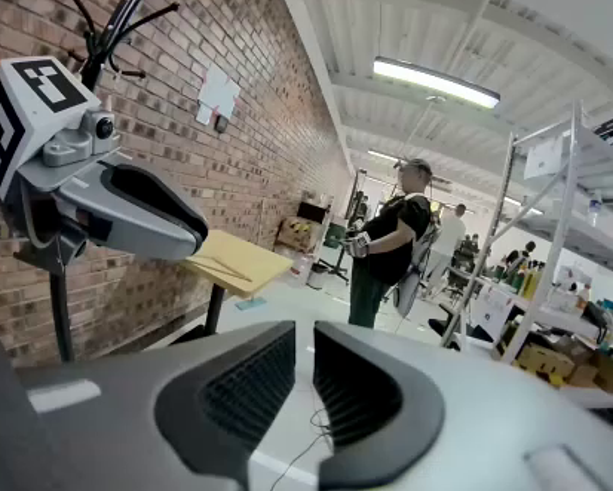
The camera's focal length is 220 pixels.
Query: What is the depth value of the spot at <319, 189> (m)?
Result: Approximately 3.88 m.
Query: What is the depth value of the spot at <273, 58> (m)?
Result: Approximately 1.23 m.
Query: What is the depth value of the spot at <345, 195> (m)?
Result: Approximately 4.26 m.
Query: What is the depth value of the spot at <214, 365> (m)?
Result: Approximately 0.07 m.
